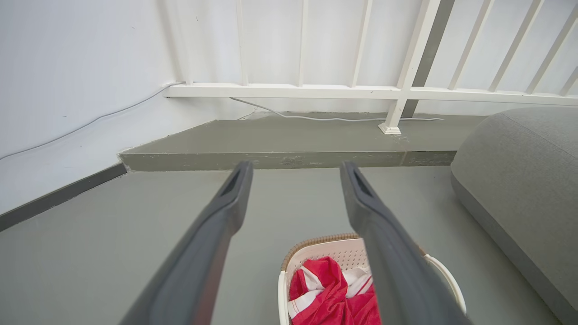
Query: Given the step at (293, 139) and the point at (325, 288), return the one closer to the camera.
Result: the point at (325, 288)
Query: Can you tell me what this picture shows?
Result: A gripper's two grey fingers reach over a basket holding red and white fabric on a grey floor, with a white railing behind and a grey padded piece of furniture to the right.
Query: Estimate the distance from the camera to the basket at (347, 255).
Result: 0.458m
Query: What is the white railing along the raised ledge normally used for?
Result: Keeping people from falling
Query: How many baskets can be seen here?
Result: There is one basket.
Query: Depth of the sofa at (519, 180) from the viewer?
Result: 0.467m
Query: Distance of the surface at (234, 307) from the lens?
Result: 0.454m
